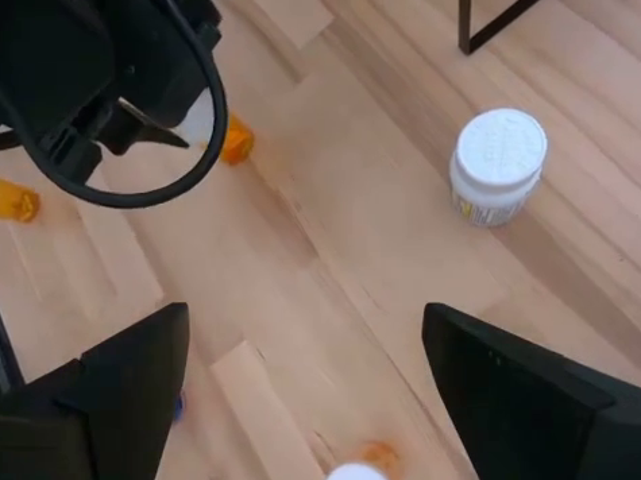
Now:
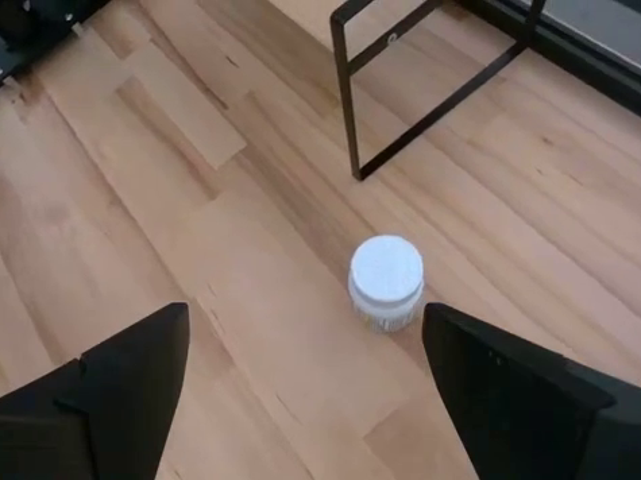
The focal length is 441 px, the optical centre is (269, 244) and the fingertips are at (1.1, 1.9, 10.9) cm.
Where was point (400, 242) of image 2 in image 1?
[518, 115]
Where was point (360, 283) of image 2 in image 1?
[468, 166]
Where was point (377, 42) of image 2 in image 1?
out of view
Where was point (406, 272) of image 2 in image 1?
[524, 151]
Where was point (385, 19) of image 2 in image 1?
out of view
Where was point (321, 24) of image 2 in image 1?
out of view
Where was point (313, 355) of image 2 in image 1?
[404, 247]
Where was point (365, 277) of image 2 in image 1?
[473, 158]
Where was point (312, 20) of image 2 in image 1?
out of view
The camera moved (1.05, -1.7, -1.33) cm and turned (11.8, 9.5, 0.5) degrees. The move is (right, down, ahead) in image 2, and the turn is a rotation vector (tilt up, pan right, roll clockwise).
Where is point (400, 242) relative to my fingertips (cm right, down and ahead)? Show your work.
In image 1: (518, 115)
Lens distortion: small
Without the rotation = (518, 115) rotated by (-11.8, -9.5, -0.5) degrees = (421, 213)
Parallax in y = 213 − 242 = -29 px
Pixels from centre = 213 − 244 = -31 px
Depth = (focal length × move down − pixels from centre × move ahead) / parallax = (441 × (-1.7) − (-31) × (-1.33)) / (-29) = (-749.7 − 41.23) / (-29) = -790.93 / (-29) = 27.3 cm
Right of the camera = (x − centre x) × depth / focal length = (400 − 269) × 27.3 / 441 = 8.1 cm
Down from the camera = (y − centre y) × depth / focal length = (242 − 244) × 27.3 / 441 = -0.1 cm
Offset = (right, down, depth) − fingertips = (8.1, -0.1, 27.3) − (1.1, 1.9, 10.9) = (7.0, -2.0, 16.4) cm
Would the fingertips close on that exact spot? no
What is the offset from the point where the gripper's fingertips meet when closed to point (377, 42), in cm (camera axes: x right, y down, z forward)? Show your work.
In image 1: out of view, so can't triangulate
Estimated depth ≈ 26.3 cm
Right of the camera = (x − centre x) × depth / focal length = (377 − 269) × 26.3 / 441 = 6.4 cm
Down from the camera = (y − centre y) × depth / focal length = (42 − 244) × 26.3 / 441 = -12.0 cm
Offset = (right, down, depth) − fingertips = (6.4, -12.0, 26.3) − (1.1, 1.9, 10.9) = (5.3, -13.9, 15.4) cm
Would the fingertips close on that exact spot? no
